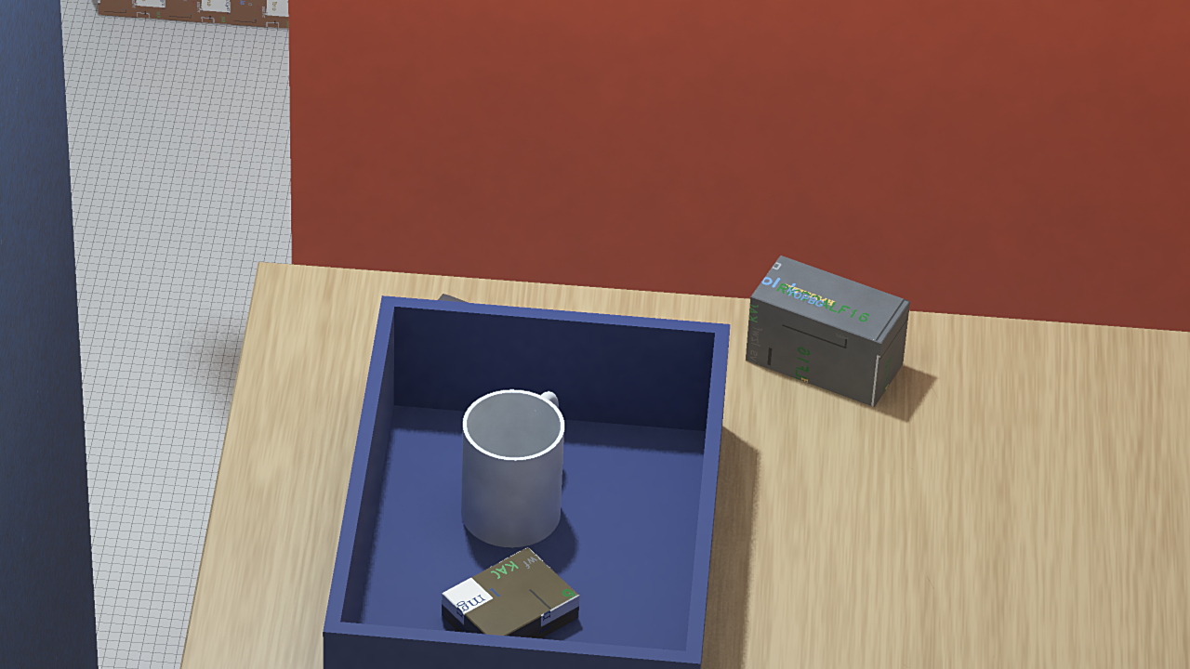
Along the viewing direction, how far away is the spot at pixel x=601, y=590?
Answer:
3.7 meters
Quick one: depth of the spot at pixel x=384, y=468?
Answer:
3.8 meters
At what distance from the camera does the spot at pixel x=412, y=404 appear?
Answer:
3.9 meters
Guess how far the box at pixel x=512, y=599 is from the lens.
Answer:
3.7 meters
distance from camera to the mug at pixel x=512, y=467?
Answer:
3.7 meters
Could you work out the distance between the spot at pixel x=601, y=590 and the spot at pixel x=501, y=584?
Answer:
0.1 meters
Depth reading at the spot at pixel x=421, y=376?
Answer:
3.9 meters
